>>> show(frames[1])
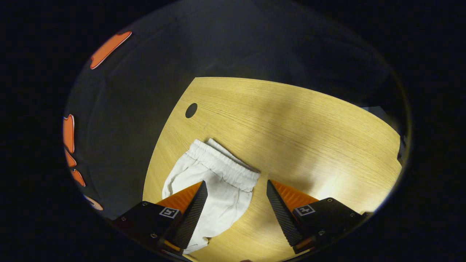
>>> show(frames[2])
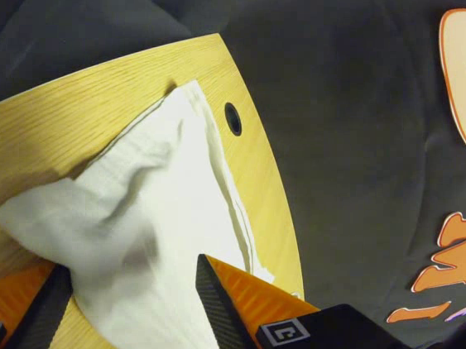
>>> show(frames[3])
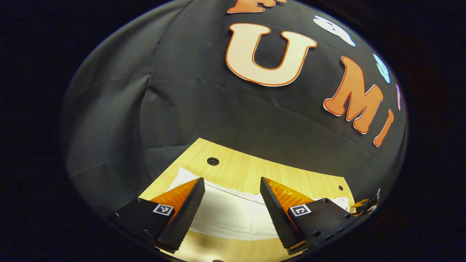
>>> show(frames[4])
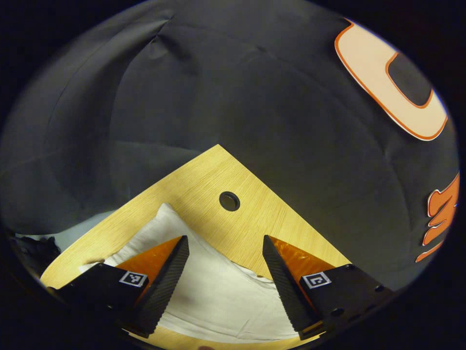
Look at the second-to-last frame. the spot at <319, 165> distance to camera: 0.51m.
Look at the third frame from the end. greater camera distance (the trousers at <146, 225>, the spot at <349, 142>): The spot at <349, 142>.
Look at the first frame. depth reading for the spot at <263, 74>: 0.45m.
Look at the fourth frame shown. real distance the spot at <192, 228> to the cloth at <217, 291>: 0.14m.
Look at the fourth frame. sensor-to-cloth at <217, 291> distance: 0.19m.
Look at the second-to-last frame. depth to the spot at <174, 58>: 0.32m.
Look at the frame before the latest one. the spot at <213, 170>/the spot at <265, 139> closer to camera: The spot at <213, 170>.
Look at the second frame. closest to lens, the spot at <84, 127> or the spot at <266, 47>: The spot at <84, 127>.
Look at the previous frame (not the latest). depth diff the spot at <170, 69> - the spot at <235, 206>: 0.05m.
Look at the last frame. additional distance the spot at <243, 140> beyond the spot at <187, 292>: 0.20m.
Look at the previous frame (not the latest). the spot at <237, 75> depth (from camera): 0.37m.
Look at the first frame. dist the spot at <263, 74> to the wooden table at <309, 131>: 0.40m.
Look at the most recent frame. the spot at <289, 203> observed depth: 0.42m.
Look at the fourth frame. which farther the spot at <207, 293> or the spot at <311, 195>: The spot at <311, 195>.
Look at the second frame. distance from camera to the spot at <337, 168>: 0.52m.
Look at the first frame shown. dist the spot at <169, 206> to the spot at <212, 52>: 0.57m.
